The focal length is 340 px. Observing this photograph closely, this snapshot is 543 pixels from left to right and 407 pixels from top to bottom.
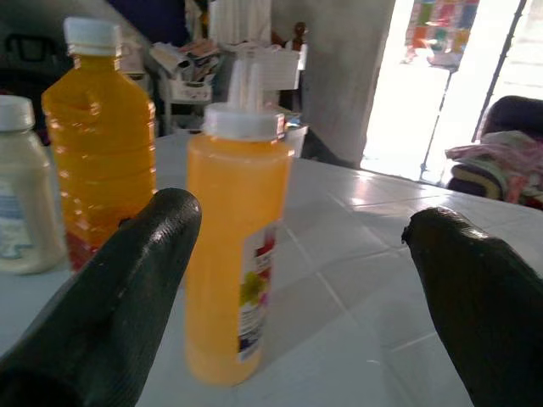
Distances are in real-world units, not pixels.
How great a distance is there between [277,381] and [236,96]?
0.176 metres

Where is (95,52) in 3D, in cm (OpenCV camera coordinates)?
(-10.2, -8.6, 19.9)

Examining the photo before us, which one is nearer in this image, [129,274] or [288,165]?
[129,274]

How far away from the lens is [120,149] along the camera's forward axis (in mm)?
210

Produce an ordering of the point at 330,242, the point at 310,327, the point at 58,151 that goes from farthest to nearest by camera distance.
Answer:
the point at 330,242
the point at 310,327
the point at 58,151

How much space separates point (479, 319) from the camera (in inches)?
2.69

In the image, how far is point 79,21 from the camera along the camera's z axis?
0.632 feet

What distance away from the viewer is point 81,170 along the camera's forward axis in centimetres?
20.9

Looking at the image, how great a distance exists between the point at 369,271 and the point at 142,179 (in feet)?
0.758

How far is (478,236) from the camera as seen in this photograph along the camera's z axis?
7.7cm

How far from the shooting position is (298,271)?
32.7 cm

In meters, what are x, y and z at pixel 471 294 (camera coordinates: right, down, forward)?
(0.042, 0.020, 0.071)

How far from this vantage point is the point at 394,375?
0.229 m

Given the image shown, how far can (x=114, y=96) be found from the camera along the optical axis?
0.203 m

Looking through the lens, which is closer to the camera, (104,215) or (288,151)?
(288,151)

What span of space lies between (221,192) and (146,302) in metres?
0.103

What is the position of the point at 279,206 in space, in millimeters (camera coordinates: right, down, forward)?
(5, 4, 178)

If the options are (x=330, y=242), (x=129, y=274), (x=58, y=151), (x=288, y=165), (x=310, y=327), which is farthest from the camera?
(x=330, y=242)

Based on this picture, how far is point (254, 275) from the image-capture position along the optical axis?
0.182 m

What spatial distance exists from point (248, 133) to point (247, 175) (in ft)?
0.065

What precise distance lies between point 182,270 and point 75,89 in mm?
165

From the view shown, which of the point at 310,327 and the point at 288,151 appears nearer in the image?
the point at 288,151

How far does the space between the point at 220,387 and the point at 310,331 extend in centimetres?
8.0
